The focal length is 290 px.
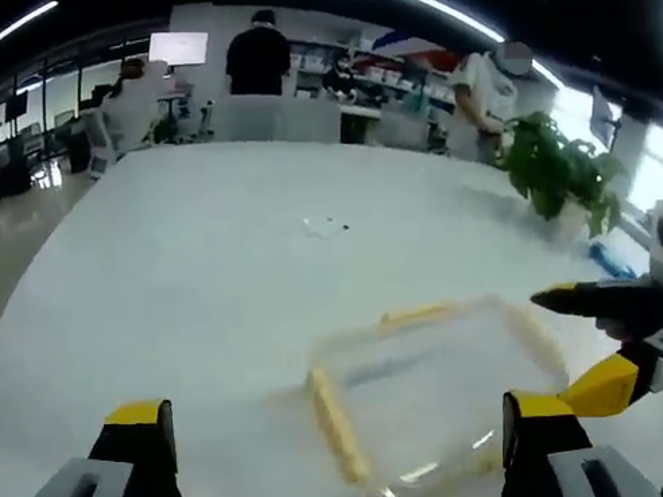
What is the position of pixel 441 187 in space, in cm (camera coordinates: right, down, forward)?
(28.8, -16.4, 70.7)

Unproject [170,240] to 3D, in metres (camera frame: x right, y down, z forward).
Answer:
(-0.218, -0.014, 0.344)

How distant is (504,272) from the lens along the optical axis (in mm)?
385

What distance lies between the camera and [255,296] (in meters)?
0.278

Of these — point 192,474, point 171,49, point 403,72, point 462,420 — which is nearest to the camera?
point 192,474

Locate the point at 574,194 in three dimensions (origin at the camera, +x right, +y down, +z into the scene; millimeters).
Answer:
(573, -141, 486)

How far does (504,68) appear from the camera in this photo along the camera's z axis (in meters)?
1.072

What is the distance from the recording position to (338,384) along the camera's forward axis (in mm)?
206

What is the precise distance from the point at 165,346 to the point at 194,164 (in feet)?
1.789

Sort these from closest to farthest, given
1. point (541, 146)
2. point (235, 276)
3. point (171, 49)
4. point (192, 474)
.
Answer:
point (192, 474), point (235, 276), point (541, 146), point (171, 49)

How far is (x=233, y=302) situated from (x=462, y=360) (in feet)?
0.755

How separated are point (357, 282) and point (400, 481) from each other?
21.6cm

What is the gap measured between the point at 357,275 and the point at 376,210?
202mm

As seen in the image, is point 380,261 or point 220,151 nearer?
point 380,261

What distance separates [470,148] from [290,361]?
1.473 m

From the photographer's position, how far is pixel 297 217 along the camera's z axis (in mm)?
437

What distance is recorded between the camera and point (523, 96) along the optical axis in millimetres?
4084

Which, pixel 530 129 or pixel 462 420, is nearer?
pixel 462 420

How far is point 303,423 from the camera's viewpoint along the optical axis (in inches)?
6.84

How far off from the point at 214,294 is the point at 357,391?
169 mm

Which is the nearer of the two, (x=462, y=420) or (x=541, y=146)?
(x=462, y=420)

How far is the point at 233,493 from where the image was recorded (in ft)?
0.392

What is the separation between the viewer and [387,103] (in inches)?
167.20
